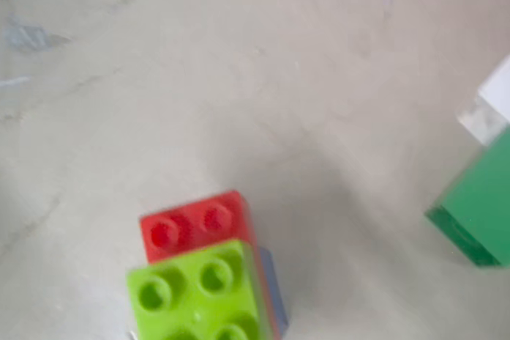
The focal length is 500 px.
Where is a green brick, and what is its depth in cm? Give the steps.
Position in the image: (195, 297)
Edges: (138, 332), (263, 301)
Size in the image = sqrt((263 - 138)^2 + (332 - 301)^2) = 129 px
Physical size ≈ 3.3 cm
Depth = focal length * physical size / size in the image = 500 * 3.3 / 129 = 12.8 cm
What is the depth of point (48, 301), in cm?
20.7
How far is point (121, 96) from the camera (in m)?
0.22
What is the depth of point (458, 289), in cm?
20.7
